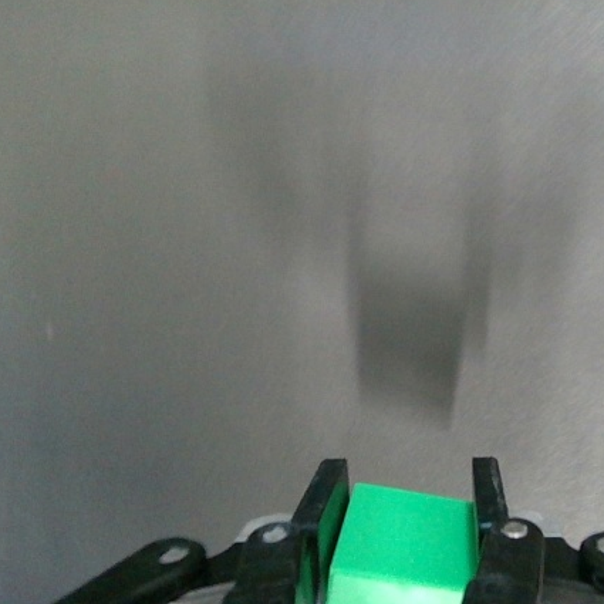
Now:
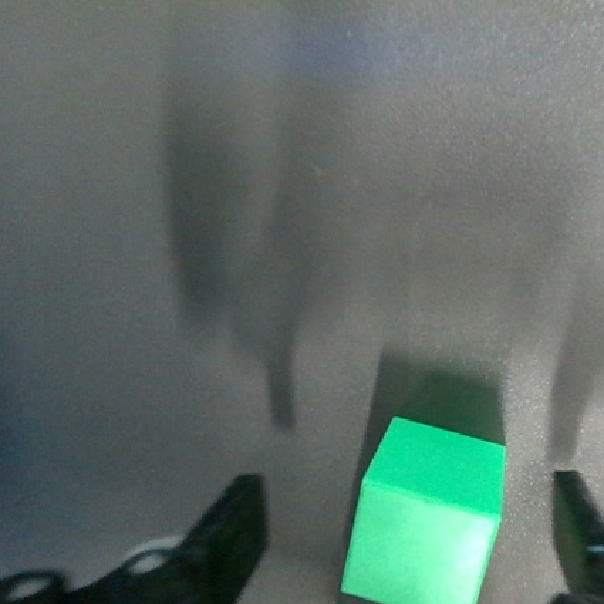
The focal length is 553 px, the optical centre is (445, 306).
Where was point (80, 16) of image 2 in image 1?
[103, 466]
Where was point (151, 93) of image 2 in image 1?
[148, 502]
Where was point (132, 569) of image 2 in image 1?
on the gripper
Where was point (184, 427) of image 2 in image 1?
out of view
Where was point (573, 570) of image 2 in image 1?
on the gripper
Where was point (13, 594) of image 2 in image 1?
on the gripper
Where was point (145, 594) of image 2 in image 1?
on the gripper
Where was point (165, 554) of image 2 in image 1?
on the gripper
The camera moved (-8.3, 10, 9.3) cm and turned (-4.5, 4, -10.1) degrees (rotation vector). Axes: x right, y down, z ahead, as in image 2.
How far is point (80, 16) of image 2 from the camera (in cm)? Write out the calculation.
Match in image 1: (103, 466)
Lens distortion: small
Corrected for the turn = (103, 466) rotated by (4.5, -4, 10.1) degrees = (33, 359)
Shift in y = 359 − 16 = 343 px
Pixels from centre = 359 − 306 = 53 px
Depth = (focal length × move down − pixels from centre × move ahead) ÷ shift = (553 × 10 − 53 × 9.3) ÷ 343 = (5530 − 492.9) ÷ 343 = 5037.1 ÷ 343 = 14.7 cm
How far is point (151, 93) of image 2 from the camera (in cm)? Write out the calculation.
Match in image 1: (148, 502)
Lens distortion: small
Corrected for the turn = (148, 502) rotated by (4.5, -4, 10.1) degrees = (76, 403)
Shift in y = 403 − 93 = 310 px
Pixels from centre = 403 − 306 = 97 px
Depth = (focal length × move down − pixels from centre × move ahead) ÷ shift = (553 × 10 − 97 × 9.3) ÷ 310 = (5530 − 902.1) ÷ 310 = 4627.9 ÷ 310 = 14.9 cm
